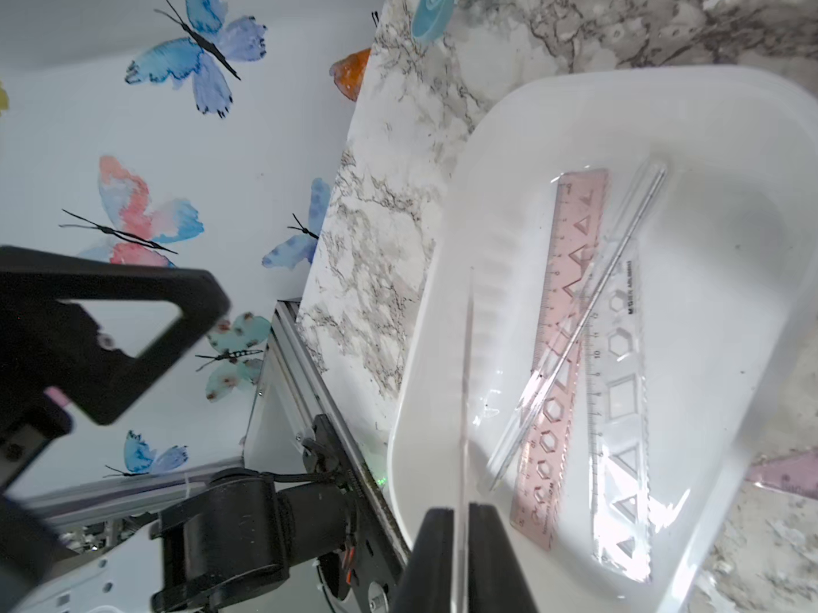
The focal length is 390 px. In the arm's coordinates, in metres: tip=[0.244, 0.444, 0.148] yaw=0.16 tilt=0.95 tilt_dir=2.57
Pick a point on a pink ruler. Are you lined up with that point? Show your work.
Pink ruler: at (583, 187)
Where the gripper would land if it went straight down: (654, 448)
Error right in the image ~ -0.031 m
Error up in the image ~ 0.131 m
Image right, in the arm's axes = (cos(yaw), sin(yaw)) = (cos(0.16), sin(0.16)) = (0.987, 0.159)
Image up, in the arm's axes = (-sin(yaw), cos(yaw)) = (-0.159, 0.987)
Move = error right * image right + error up * image up = -0.031 * (0.987, 0.159) + 0.131 * (-0.159, 0.987) = (-0.051, 0.124) m
Goal = tip + move = (0.244, 0.444) + (-0.051, 0.124) = (0.193, 0.568) m
Length of the move = sqrt((-0.051)**2 + 0.124**2) = 0.134 m
Lined up (within 0.02 m)? 0.134 >= 0.02, so no
